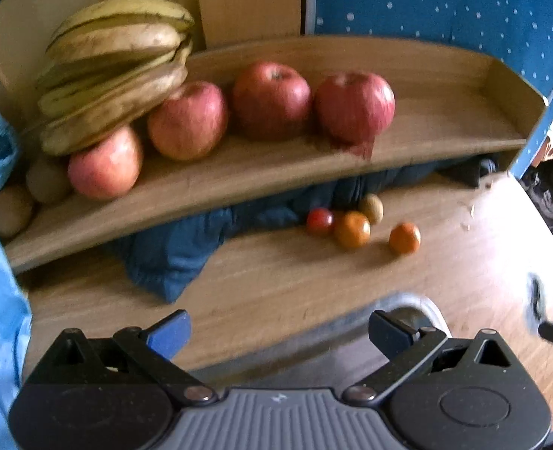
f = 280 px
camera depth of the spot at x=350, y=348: 0.20 m
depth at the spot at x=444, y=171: 0.29 m
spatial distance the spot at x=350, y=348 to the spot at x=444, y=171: 0.24 m
